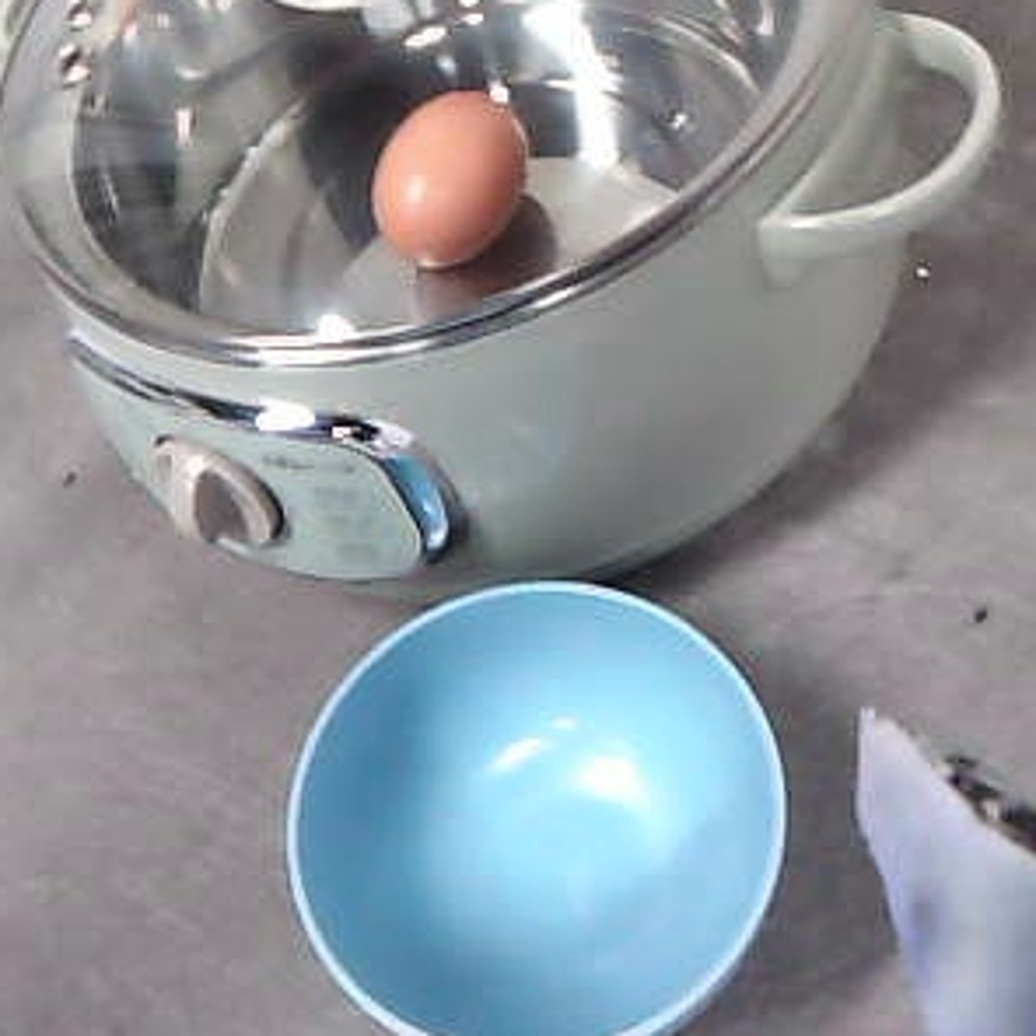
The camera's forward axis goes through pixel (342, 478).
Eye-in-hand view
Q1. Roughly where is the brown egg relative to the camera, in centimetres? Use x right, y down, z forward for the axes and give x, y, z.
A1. (3.0, -8.9, 45.3)

